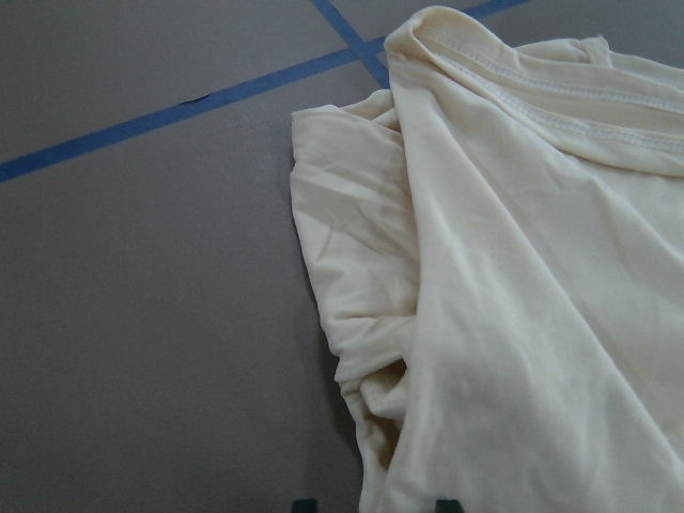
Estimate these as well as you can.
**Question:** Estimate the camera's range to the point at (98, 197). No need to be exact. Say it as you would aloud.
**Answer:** twenty-one centimetres

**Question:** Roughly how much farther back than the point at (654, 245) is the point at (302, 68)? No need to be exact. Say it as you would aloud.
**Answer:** five centimetres

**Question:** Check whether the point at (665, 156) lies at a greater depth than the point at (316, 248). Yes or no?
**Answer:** yes

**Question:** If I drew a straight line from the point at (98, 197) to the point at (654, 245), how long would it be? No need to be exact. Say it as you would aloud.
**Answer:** twenty-four centimetres

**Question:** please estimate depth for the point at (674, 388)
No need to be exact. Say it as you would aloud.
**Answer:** nineteen centimetres

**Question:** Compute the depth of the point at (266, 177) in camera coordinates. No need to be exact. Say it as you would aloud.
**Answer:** twenty-three centimetres

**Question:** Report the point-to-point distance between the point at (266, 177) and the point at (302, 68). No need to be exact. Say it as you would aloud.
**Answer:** seven centimetres

